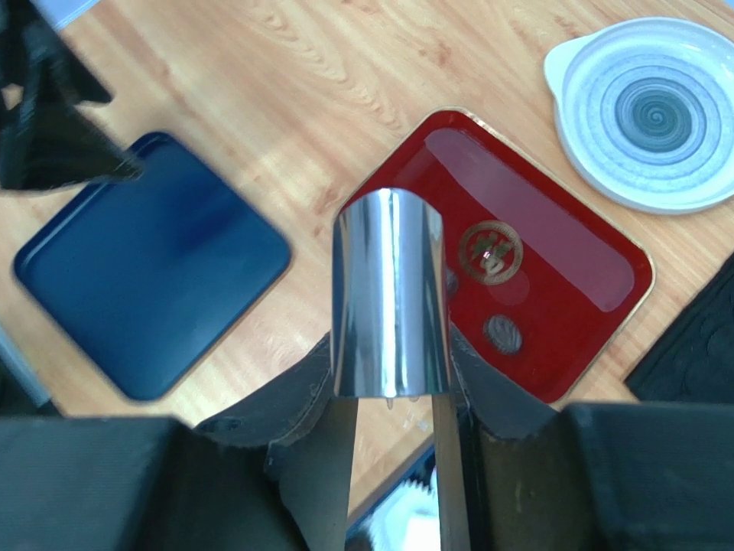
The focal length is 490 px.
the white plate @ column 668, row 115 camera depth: 428mm.
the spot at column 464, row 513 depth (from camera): 68mm.
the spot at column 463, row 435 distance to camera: 70mm.
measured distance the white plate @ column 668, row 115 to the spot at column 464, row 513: 479mm.
